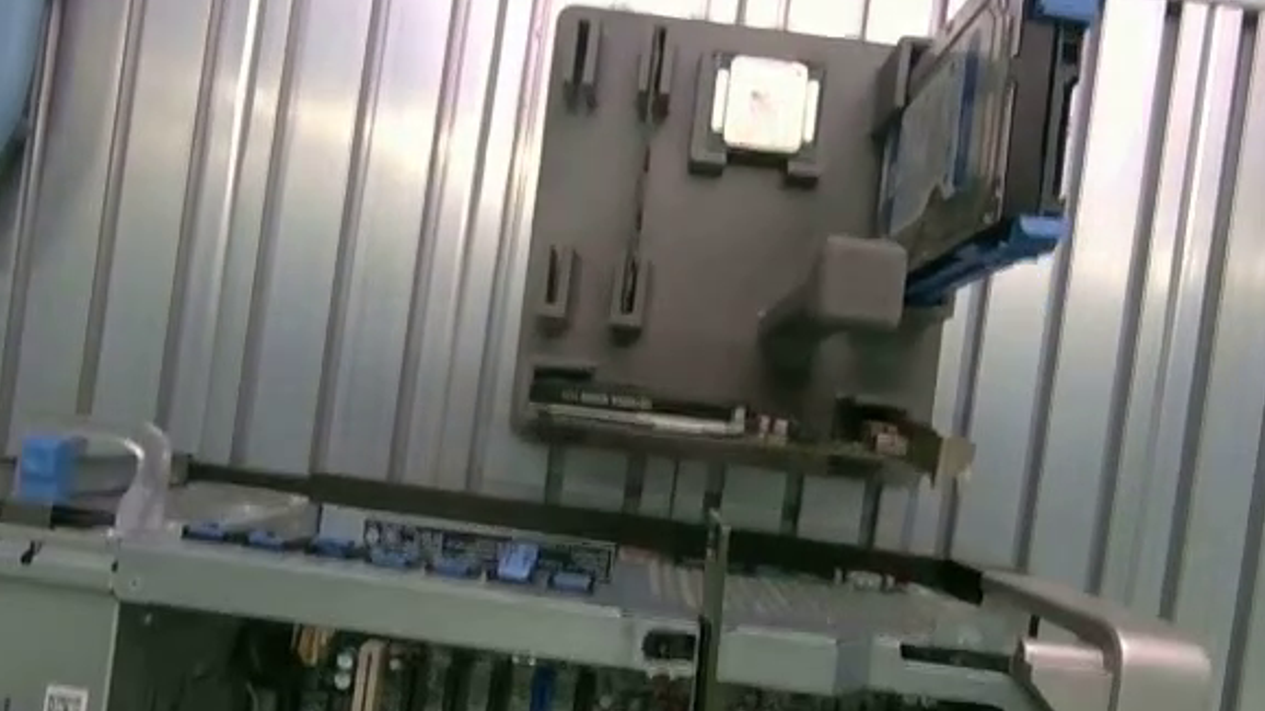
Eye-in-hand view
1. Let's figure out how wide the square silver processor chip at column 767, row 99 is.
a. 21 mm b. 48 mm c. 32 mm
b.
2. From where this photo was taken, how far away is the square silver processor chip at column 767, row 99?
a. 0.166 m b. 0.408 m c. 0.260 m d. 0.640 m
b.
